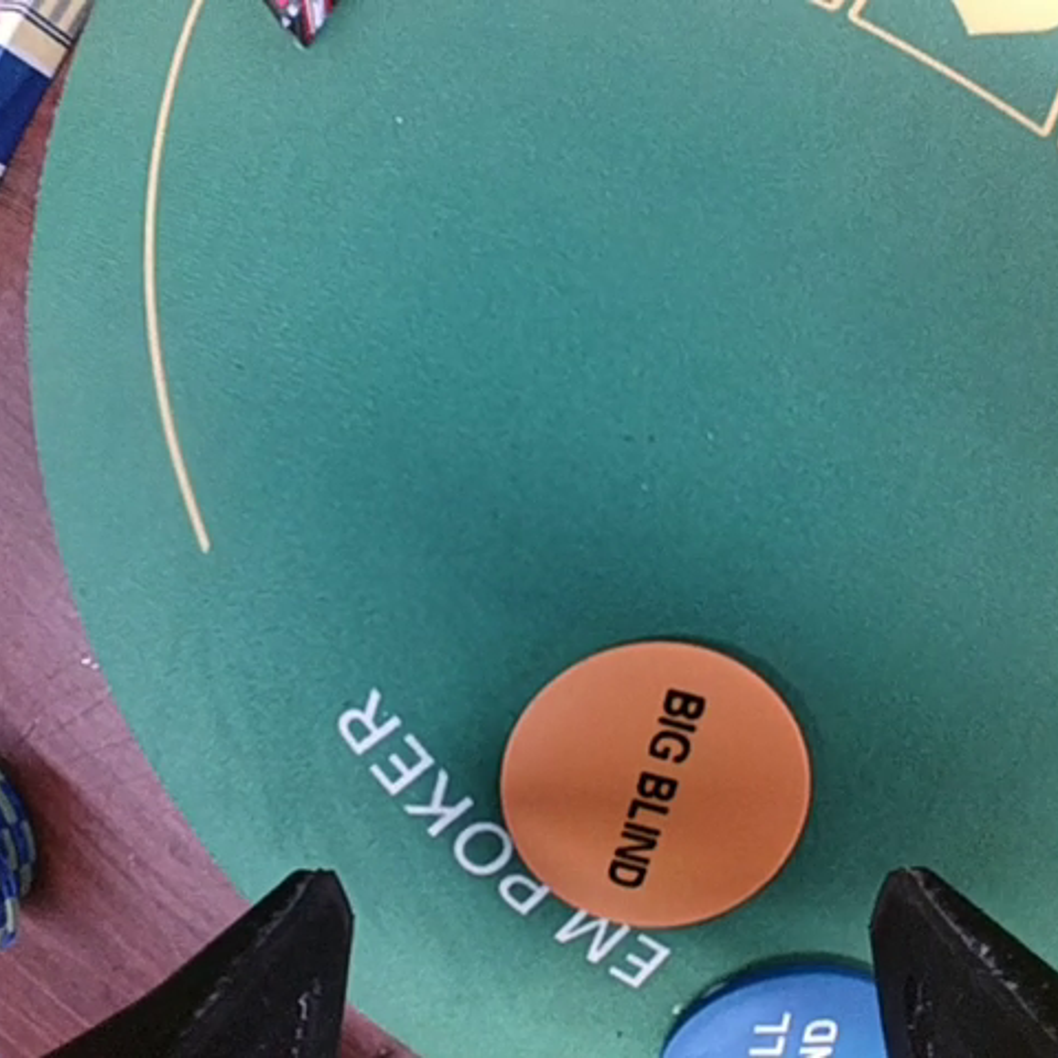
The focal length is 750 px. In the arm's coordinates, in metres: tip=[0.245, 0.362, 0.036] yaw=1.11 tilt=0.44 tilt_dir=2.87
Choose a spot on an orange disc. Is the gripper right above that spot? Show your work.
Orange disc: at (655, 781)
Going straight down, the gripper lands at: (622, 865)
Gap right in the image ≈ 0.006 m
Gap up in the image ≈ 0.015 m
Image right, in the arm's axes = (cos(yaw), sin(yaw)) = (cos(1.11), sin(1.11)) = (0.445, 0.896)
Image up, in the arm's axes = (-sin(yaw), cos(yaw)) = (-0.896, 0.445)
Move = gap right × image right + gap up × image up = 0.006 × (0.445, 0.896) + 0.015 × (-0.896, 0.445) = (-0.011, 0.012) m
New position = tip + move = (0.245, 0.362) + (-0.011, 0.012) = (0.234, 0.374) m
Length of the move = √((-0.011)² + 0.012²) = 0.016 m
Lined up (within 0.02 m)? 0.016 < 0.02, so yes
